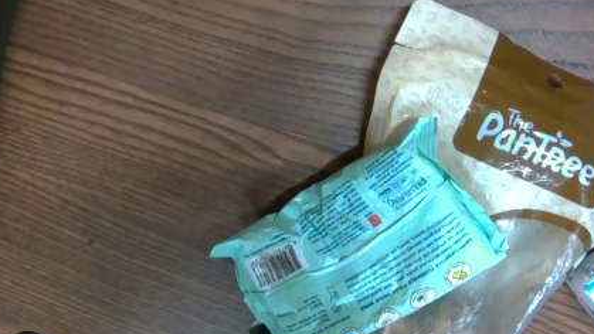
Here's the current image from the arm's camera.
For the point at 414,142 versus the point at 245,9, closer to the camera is the point at 414,142.
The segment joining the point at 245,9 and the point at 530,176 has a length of 0.166 m.
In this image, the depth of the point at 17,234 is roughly 0.271 m.
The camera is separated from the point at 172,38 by 0.257 m.
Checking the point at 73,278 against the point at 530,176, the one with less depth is the point at 530,176.
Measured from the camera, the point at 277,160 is 0.258 m away.
